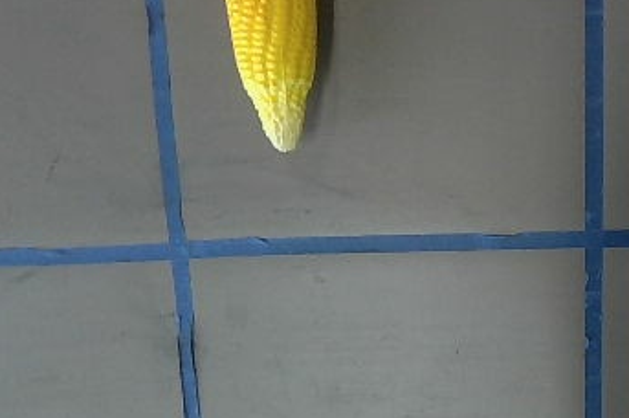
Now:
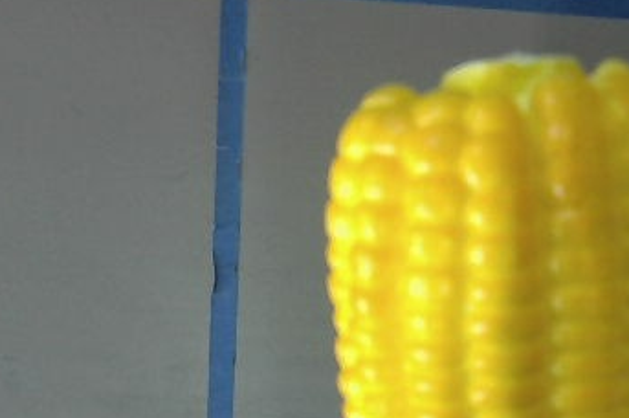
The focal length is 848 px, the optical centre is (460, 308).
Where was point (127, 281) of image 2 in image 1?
[92, 34]
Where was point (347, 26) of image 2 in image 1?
out of view
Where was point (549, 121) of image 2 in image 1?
out of view
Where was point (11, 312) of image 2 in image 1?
[19, 66]
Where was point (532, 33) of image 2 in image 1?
out of view
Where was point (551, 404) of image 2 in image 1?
out of view
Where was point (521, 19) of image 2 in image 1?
out of view
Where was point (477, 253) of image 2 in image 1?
out of view
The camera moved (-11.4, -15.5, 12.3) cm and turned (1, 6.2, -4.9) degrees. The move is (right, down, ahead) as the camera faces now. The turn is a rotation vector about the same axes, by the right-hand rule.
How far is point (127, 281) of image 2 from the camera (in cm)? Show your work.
Same point in image 1: (92, 34)
Lens distortion: small
With the camera's turn undone = (92, 34) rotated by (-1, -6.2, 4.9) degrees = (6, 0)
Shift in y = 0 - 281 = -281 px
Pixels from centre = 0 - 308 = -308 px
Depth = (focal length × move down - pixels from centre × move ahead) / shift = (848 × (-15.5) - (-308) × 12.3) / (-281) = (-13144 - (-3788.4)) / (-281) = -9355.6 / (-281) = 33.3 cm
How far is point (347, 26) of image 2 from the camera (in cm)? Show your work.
Same point in image 1: out of view, so can't triangulate
Depth by eye ≈ 31.5 cm
